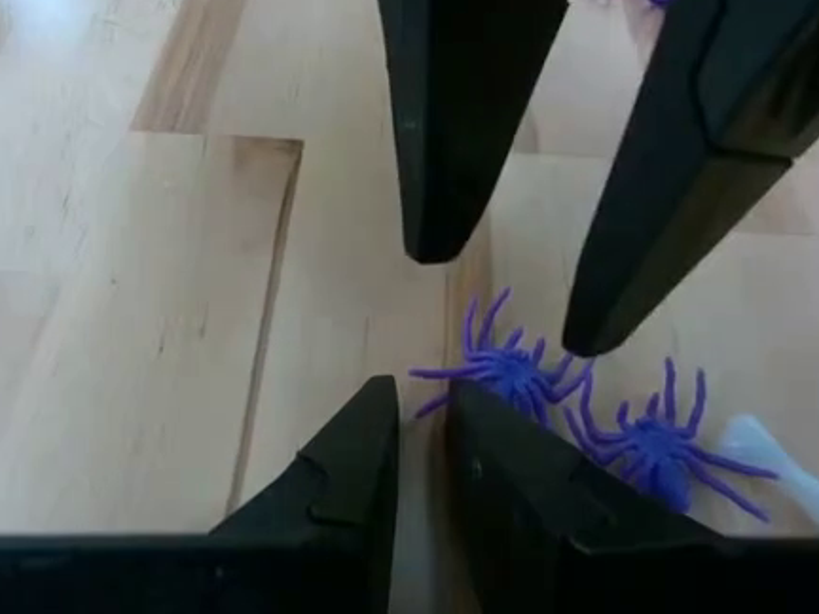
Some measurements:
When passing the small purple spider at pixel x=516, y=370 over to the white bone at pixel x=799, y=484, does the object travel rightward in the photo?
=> yes
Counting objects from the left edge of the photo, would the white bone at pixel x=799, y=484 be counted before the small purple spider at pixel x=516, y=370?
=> no
